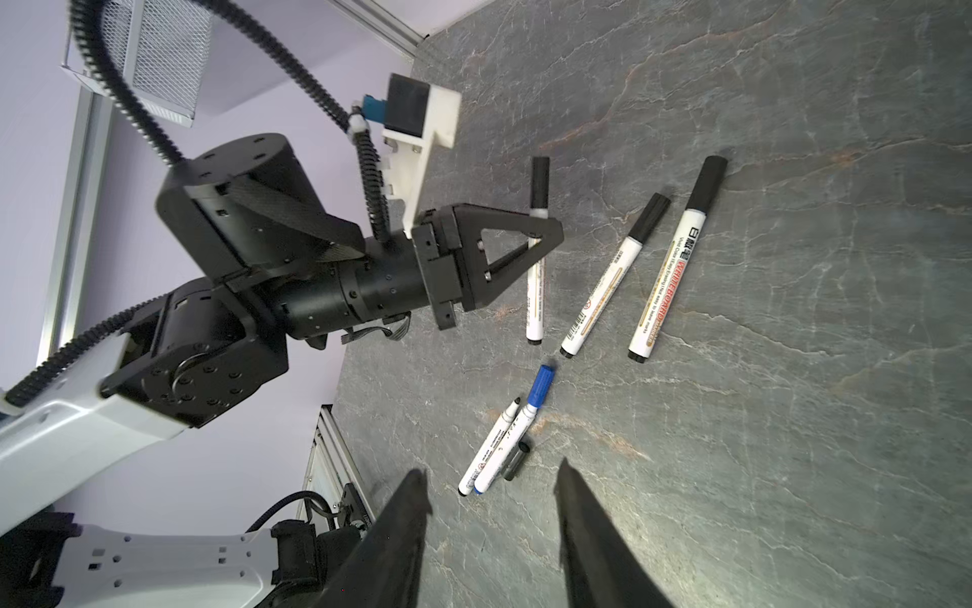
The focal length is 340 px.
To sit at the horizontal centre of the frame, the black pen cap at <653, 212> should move left.
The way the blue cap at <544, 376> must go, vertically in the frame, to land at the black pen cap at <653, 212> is up.
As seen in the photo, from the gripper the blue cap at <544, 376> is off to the right.
